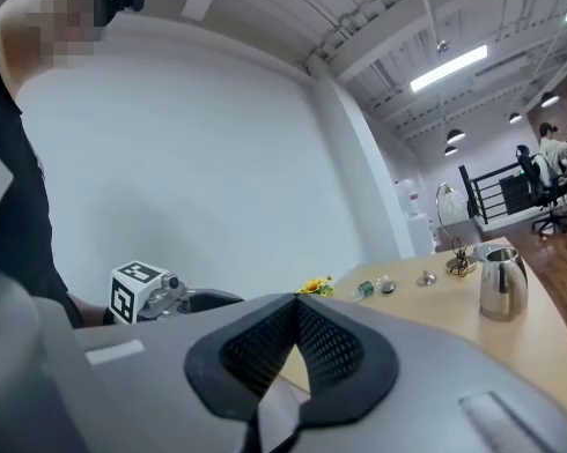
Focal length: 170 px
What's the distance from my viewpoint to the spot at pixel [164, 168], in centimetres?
64.3 cm
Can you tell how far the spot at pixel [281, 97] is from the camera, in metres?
1.219 m
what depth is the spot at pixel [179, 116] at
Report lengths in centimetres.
70.6 cm
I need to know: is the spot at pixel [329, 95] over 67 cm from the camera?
yes
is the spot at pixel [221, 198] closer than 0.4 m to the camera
no
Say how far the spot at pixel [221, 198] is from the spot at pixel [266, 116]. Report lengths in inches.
27.9 in
